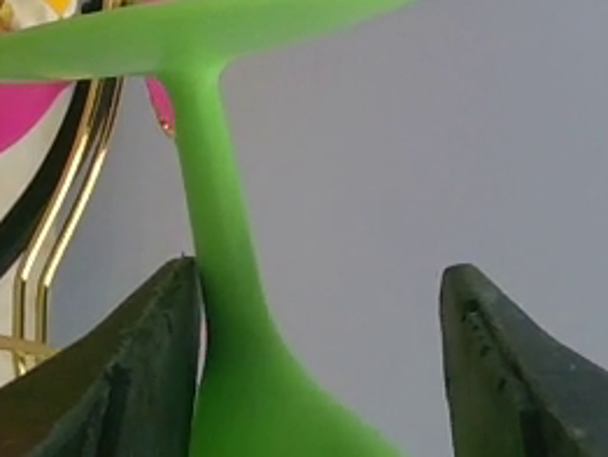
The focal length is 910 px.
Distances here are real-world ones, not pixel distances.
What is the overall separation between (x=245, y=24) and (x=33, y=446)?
7.0cm

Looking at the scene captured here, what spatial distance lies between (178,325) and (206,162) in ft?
0.090

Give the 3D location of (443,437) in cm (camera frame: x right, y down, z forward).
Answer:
(12.6, 18.7, 83.2)

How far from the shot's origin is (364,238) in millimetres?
878

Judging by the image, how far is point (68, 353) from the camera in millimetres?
104

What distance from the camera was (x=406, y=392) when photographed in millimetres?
845

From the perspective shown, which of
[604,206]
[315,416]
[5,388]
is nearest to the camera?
[5,388]

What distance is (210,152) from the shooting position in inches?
5.54

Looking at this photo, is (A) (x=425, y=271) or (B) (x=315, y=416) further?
(A) (x=425, y=271)

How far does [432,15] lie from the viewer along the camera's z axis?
90.3cm

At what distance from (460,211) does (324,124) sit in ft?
0.525

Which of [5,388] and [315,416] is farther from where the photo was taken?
[315,416]

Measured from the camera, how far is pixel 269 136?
918 mm

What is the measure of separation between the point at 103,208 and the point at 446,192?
1.148 feet

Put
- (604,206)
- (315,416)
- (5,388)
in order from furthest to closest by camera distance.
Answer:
(604,206) → (315,416) → (5,388)

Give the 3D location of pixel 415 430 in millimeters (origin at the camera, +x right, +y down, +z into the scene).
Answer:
(102, 181, 838)

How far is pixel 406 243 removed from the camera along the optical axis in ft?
2.851

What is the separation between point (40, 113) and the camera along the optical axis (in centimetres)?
44.8

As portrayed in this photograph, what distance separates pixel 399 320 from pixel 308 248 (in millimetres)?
112

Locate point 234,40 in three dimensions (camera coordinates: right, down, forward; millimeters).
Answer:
(-10, -28, 132)

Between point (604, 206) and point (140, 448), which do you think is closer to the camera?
point (140, 448)

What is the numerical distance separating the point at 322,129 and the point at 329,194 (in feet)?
0.220

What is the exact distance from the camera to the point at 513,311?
12.0cm
